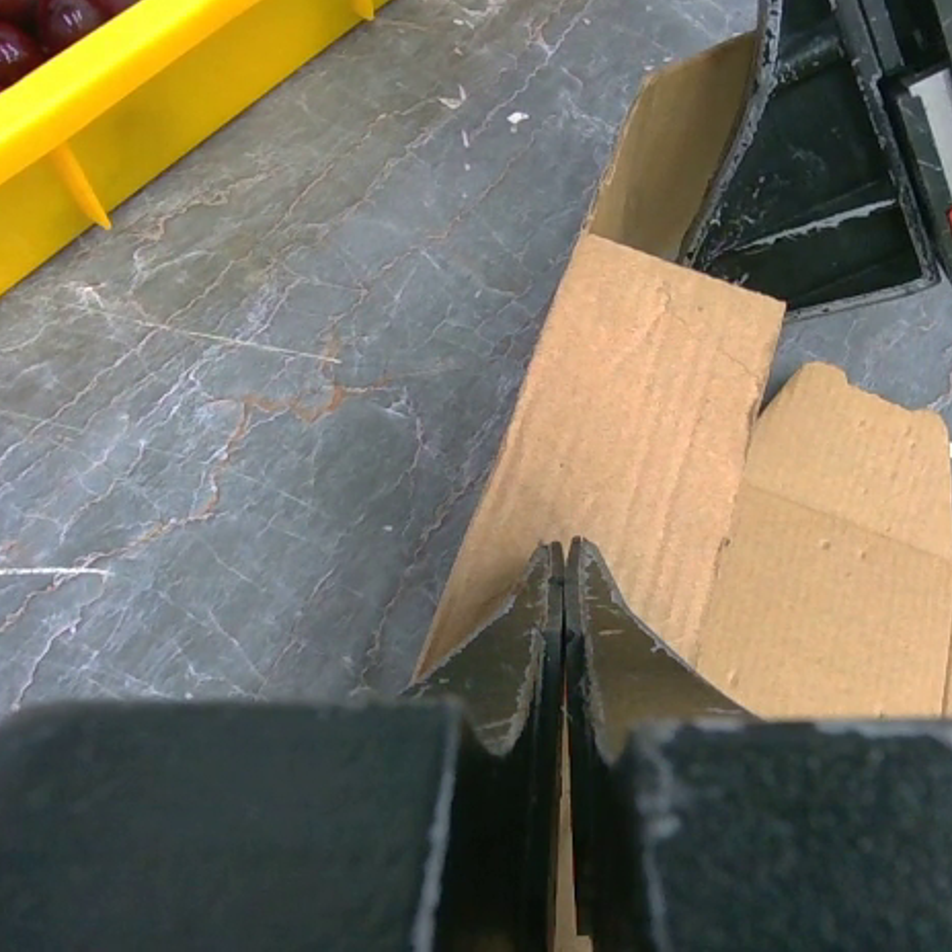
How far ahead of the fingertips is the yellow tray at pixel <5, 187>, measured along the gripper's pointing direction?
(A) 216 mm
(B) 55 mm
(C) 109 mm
C

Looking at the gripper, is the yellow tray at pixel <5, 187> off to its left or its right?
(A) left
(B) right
A

